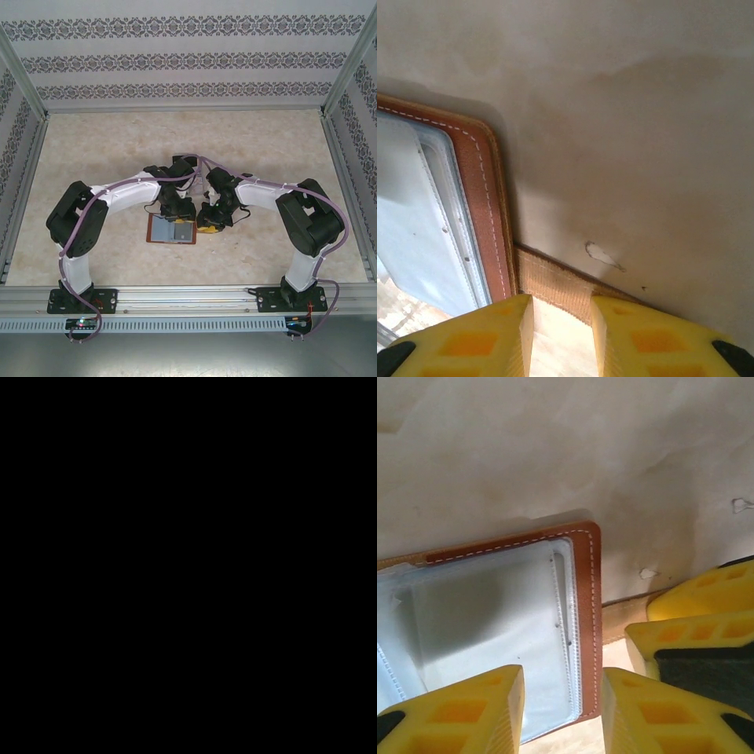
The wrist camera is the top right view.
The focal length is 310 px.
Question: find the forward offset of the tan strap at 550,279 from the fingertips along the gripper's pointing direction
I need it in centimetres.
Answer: 0.6

